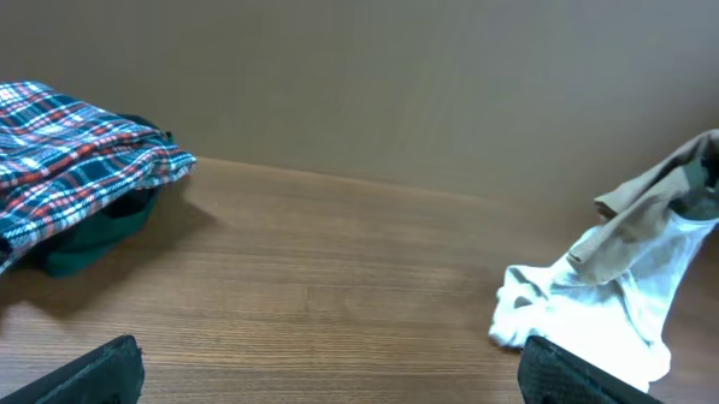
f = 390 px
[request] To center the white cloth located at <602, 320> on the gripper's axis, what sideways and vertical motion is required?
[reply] 27.6cm to the right, 19.8cm down
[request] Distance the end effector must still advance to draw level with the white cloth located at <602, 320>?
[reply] Approx. 24.1cm
